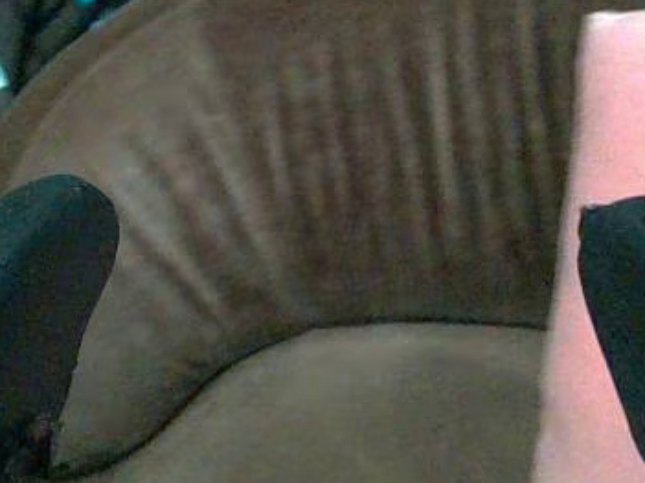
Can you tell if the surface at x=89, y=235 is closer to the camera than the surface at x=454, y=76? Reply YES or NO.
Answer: YES
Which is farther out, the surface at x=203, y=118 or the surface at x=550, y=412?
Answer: the surface at x=203, y=118
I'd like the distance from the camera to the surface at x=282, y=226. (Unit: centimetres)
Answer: 69.5 centimeters
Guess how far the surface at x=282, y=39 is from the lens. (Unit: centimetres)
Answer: 65.3 centimeters
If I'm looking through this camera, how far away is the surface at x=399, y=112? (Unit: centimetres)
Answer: 64.5 centimeters
